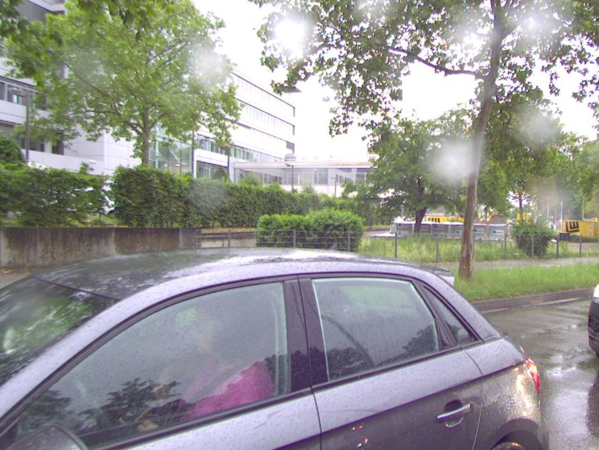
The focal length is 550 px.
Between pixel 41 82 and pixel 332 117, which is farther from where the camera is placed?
pixel 332 117

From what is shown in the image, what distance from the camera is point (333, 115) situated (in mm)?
13755

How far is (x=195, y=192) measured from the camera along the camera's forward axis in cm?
2114

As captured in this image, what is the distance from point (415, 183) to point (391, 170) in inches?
251

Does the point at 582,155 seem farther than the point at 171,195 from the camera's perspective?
Yes

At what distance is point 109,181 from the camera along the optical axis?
1811cm

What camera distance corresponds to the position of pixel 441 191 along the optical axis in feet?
102

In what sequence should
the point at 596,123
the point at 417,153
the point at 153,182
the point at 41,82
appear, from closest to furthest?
1. the point at 41,82
2. the point at 153,182
3. the point at 596,123
4. the point at 417,153

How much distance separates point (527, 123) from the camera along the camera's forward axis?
1478 cm

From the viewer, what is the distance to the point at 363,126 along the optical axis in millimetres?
15125

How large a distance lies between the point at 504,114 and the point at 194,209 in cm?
1158

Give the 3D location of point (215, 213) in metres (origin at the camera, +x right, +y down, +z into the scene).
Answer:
(-3.30, -0.43, 22.69)

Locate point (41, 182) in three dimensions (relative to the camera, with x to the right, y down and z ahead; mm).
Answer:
(-7228, -1140, 16648)

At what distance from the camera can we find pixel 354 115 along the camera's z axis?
14497mm

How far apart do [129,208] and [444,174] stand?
19.8 m

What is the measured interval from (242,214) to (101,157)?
33.5m

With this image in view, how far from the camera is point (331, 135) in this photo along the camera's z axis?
1445 cm

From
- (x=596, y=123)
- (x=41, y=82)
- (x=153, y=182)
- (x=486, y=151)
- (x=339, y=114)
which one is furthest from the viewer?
(x=596, y=123)

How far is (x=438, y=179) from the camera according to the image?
104ft

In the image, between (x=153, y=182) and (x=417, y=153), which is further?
(x=417, y=153)

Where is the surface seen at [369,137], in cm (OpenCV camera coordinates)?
(197, -233, 1527)

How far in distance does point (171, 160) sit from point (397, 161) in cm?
3999

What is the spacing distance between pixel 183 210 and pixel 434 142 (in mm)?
18106
